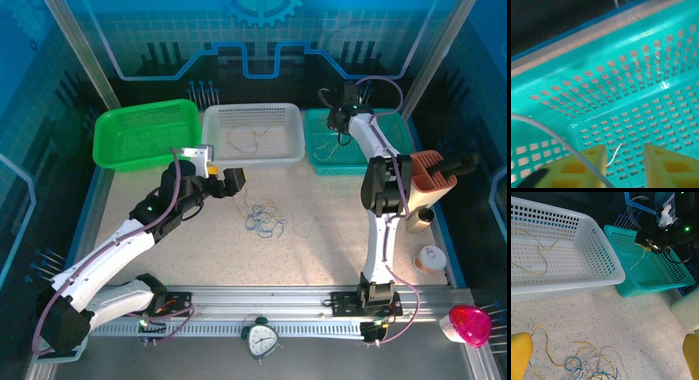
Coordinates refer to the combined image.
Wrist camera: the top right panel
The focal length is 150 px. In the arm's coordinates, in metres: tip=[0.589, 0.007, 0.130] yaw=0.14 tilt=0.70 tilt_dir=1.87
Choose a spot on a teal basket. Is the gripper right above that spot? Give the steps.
Teal basket: at (673, 58)
Going straight down, the gripper lands at: (636, 141)
Offset right in the picture ≈ 0.044 m
Offset up in the picture ≈ 0.086 m
Picture right, in the arm's axes = (cos(yaw), sin(yaw)) = (cos(0.14), sin(0.14)) = (0.990, 0.140)
Picture up, in the arm's axes = (-sin(yaw), cos(yaw)) = (-0.140, 0.990)
Move = offset right × picture right + offset up × picture up = 0.044 × (0.990, 0.140) + 0.086 × (-0.140, 0.990) = (0.032, 0.091) m
New position = tip + move = (0.589, 0.007) + (0.032, 0.091) = (0.621, 0.098) m
Distance to move = √(0.032² + 0.091²) = 0.096 m
Lined up (within 0.02 m)? 0.096 ≥ 0.02, so no
